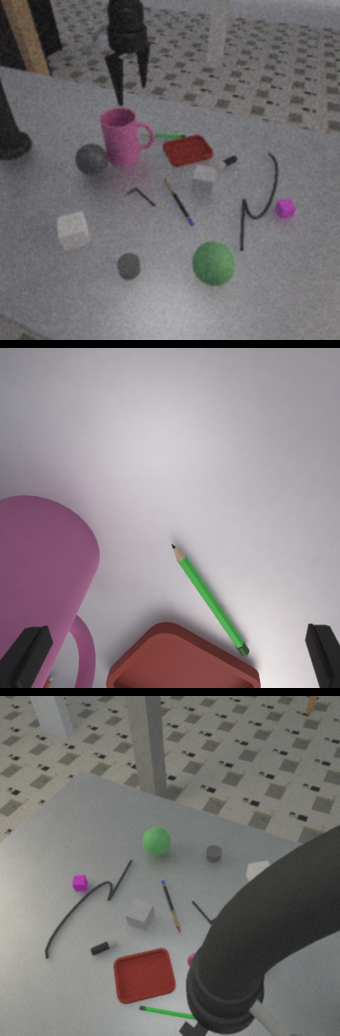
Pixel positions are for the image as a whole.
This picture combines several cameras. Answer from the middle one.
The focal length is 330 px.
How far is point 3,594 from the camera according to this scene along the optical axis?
145 millimetres

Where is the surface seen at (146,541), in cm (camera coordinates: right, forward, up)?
(-1.5, 21.9, -1.5)

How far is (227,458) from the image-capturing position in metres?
0.19

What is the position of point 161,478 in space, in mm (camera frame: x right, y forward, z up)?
(-4, 197, 23)

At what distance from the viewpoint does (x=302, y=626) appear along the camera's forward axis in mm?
243

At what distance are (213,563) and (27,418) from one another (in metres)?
0.14

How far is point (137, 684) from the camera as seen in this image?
0.927 feet

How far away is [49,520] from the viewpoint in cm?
19.5

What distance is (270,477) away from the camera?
19.0 centimetres

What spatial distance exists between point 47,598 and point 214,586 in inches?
4.41

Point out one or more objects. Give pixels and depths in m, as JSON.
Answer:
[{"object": "mug", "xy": [4, 592], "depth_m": 0.146}, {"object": "tray", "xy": [179, 663], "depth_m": 0.267}, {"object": "pencil", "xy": [210, 601], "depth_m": 0.230}]

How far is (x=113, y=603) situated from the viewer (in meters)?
0.25

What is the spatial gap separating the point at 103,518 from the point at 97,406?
0.218ft

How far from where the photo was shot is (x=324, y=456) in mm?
182
